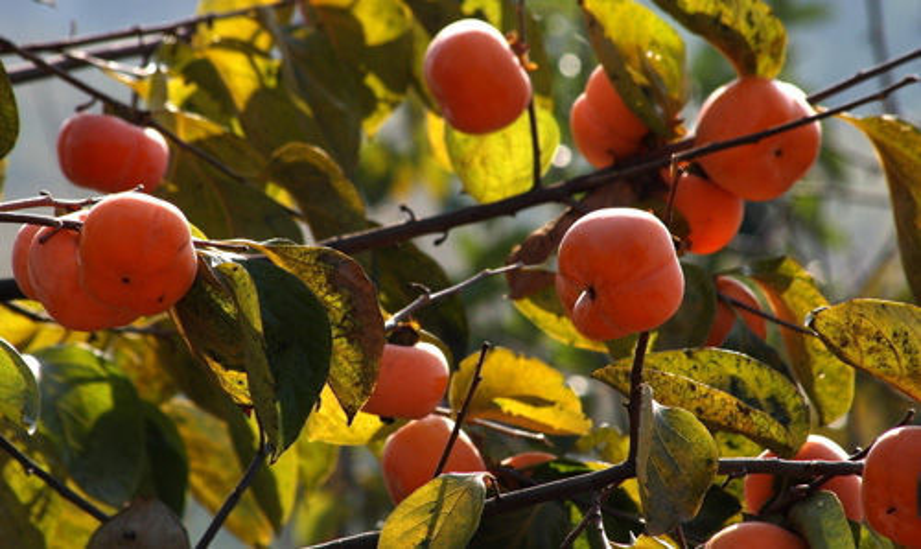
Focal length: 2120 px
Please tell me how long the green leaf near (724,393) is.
10.8 cm
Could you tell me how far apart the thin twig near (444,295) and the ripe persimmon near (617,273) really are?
19.2 cm
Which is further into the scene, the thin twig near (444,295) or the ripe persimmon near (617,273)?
the thin twig
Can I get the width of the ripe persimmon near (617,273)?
5.9 cm
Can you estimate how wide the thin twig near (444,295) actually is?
0.4 cm
